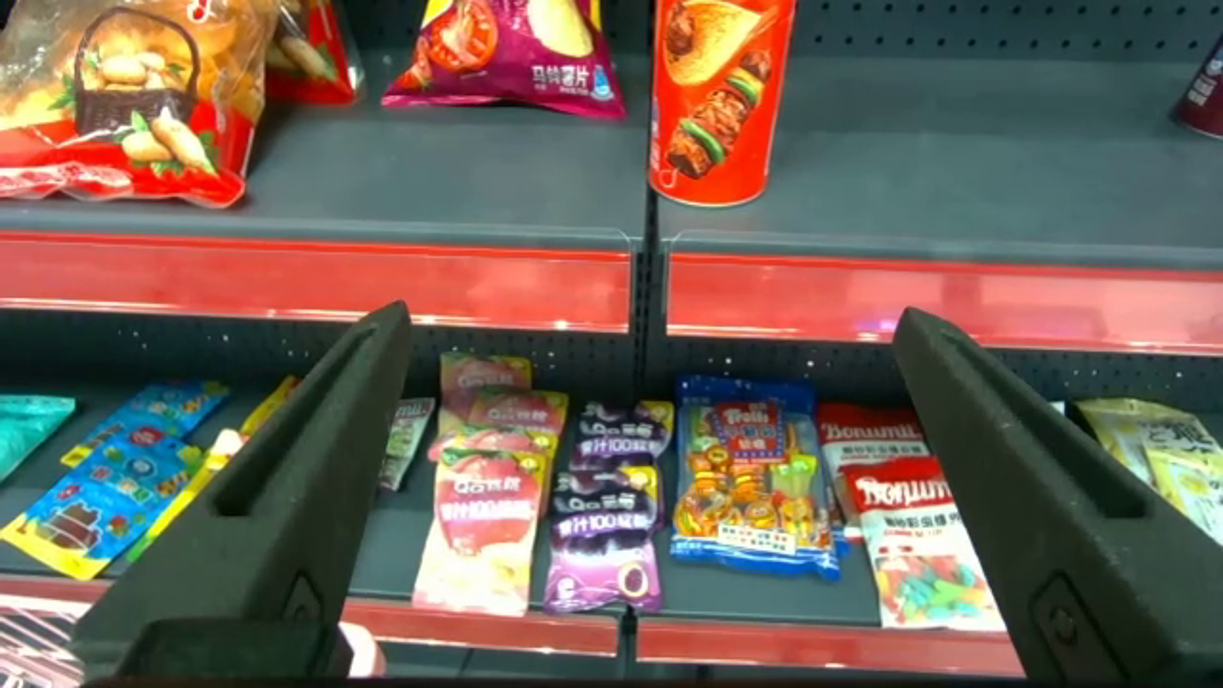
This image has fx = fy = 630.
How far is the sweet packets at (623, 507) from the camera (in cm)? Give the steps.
Actual span ≈ 11.4 cm
Edge pixels: (553, 502), (663, 511)
Apparent span = √((663 − 553)² + (511 − 502)²) = 110 px
Distance = focal length × actual span ÷ apparent span = 630 × 11.4 ÷ 110 = 65.3 cm
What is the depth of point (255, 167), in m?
0.37
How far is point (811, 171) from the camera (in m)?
0.37
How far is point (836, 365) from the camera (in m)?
0.74
